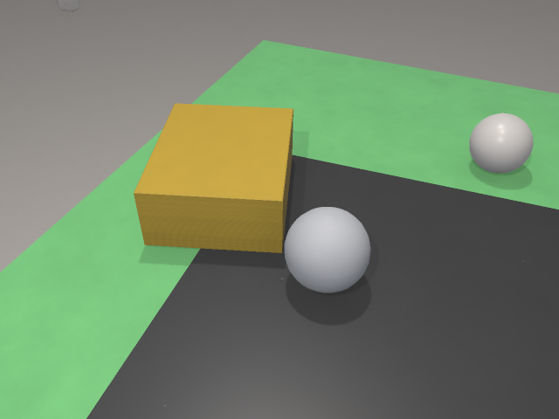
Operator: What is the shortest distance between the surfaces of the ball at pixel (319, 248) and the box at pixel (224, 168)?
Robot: approx. 0.5 inches
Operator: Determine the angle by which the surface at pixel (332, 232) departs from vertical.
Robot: approx. 66°
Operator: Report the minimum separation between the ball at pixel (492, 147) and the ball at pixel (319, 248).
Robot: approx. 7.6 inches
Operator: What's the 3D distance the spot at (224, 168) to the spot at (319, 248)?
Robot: approx. 5.0 inches
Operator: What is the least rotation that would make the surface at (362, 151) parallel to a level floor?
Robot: approx. 0°
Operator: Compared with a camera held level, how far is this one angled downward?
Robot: approx. 40°
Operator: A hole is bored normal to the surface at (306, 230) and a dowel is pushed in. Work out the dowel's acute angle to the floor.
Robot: approx. 54°
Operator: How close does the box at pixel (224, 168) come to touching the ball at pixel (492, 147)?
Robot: approx. 7.5 inches
